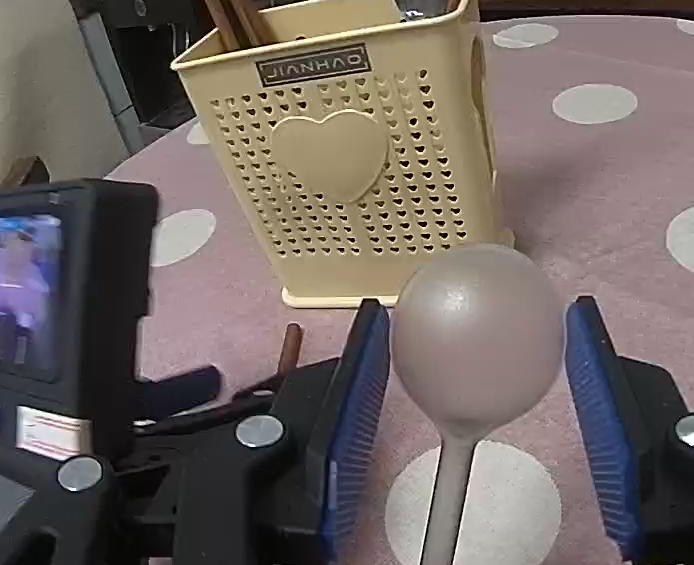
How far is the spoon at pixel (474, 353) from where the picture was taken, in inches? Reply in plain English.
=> The depth of the spoon at pixel (474, 353) is 4.7 inches.
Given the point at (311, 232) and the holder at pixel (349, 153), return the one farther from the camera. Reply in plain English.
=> Of the point at (311, 232) and the holder at pixel (349, 153), the more distant from the viewpoint is the point at (311, 232).
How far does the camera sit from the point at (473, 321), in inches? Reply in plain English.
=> In this image, the depth of the point at (473, 321) is roughly 4.7 inches.
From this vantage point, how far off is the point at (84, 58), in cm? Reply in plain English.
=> The point at (84, 58) has a depth from the camera of 107.8 centimetres.
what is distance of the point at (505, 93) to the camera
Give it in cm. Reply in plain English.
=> The depth of the point at (505, 93) is 50.1 centimetres.
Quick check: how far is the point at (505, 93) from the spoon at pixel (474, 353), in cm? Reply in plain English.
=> In the real scene, the point at (505, 93) and the spoon at pixel (474, 353) are separated by 43.6 centimetres, point to point.
